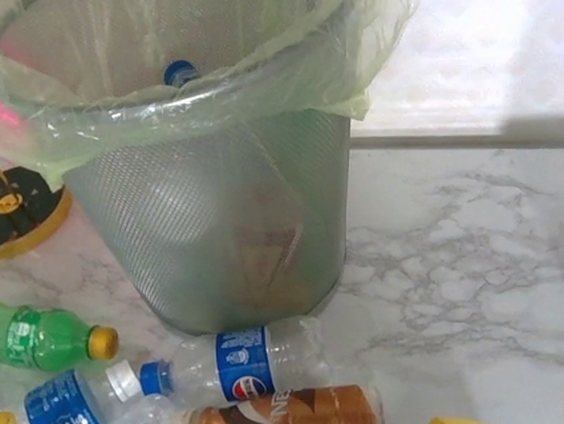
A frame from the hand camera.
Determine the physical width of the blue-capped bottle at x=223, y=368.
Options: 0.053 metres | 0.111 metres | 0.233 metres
0.053 metres
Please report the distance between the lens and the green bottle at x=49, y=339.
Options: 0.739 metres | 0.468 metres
0.468 metres
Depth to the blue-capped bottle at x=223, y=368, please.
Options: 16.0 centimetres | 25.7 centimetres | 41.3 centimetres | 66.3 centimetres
41.3 centimetres
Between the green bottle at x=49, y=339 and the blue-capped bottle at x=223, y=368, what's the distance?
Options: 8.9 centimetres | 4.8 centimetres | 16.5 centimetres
16.5 centimetres
